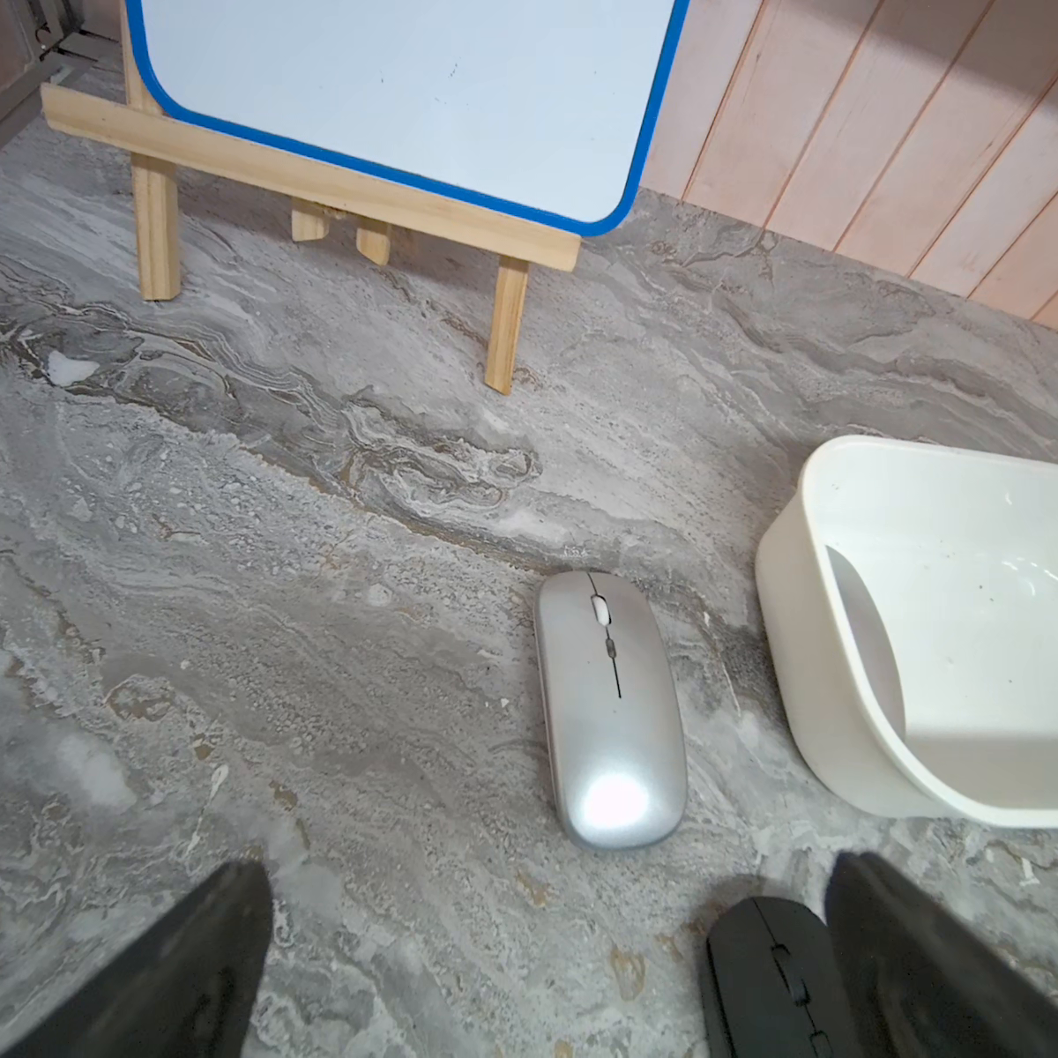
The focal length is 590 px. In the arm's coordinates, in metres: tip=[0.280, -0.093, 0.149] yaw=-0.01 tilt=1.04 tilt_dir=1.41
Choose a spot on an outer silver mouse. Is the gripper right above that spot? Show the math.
Outer silver mouse: pixel (607, 689)
Going straight down, the gripper lands at: (456, 909)
Gap right in the picture ≈ 0.051 m
Gap up in the picture ≈ 0.071 m
Picture right, in the arm's axes = (cos(yaw), sin(yaw)) = (cos(-0.01), sin(-0.01)) = (1.000, -0.010)
Picture up, in the arm's axes = (-sin(yaw), cos(yaw)) = (0.010, 1.000)
Move = gap right × picture right + gap up × picture up = 0.051 × (1.000, -0.010) + 0.071 × (0.010, 1.000) = (0.052, 0.070) m
New position = tip + move = (0.280, -0.093) + (0.052, 0.070) = (0.332, -0.023) m
Length of the move = √(0.052² + 0.070²) = 0.087 m
Lined up (within 0.02 m)? 0.087 ≥ 0.02, so no
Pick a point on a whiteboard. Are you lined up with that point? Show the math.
Whiteboard: pixel (485, 100)
Going straight down, the gripper lands at: (456, 909)
Gap right in the picture ≈ -0.022 m, ignoring height (the point only appears right of the landing spot because of the viewpoint)
Gap up in the picture ≈ 0.267 m
Picture right, in the arm's axes = (cos(yaw), sin(yaw)) = (cos(-0.01), sin(-0.01)) = (1.000, -0.010)
Picture up, in the arm's axes = (-sin(yaw), cos(yaw)) = (0.010, 1.000)
Move = gap right × picture right + gap up × picture up = -0.022 × (1.000, -0.010) + 0.267 × (0.010, 1.000) = (-0.019, 0.267) m
New position = tip + move = (0.280, -0.093) + (-0.019, 0.267) = (0.261, 0.174) m
Length of the move = √((-0.019)² + 0.267²) = 0.268 m
Lined up (within 0.02 m)? 0.268 ≥ 0.02, so no
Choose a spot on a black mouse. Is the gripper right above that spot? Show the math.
Black mouse: pixel (772, 986)
Going straight down, the gripper lands at: (456, 909)
Gap right in the picture ≈ 0.106 m
Gap up in the picture ≈ -0.021 m
Picture right, in the arm's axes = (cos(yaw), sin(yaw)) = (cos(-0.01), sin(-0.01)) = (1.000, -0.010)
Picture up, in the arm's axes = (-sin(yaw), cos(yaw)) = (0.010, 1.000)
Move = gap right × picture right + gap up × picture up = 0.106 × (1.000, -0.010) + (-0.021) × (0.010, 1.000) = (0.106, -0.022) m
New position = tip + move = (0.280, -0.093) + (0.106, -0.022) = (0.386, -0.115) m
Length of the move = √(0.106² + (-0.022)²) = 0.108 m
Lined up (within 0.02 m)? 0.108 ≥ 0.02, so no
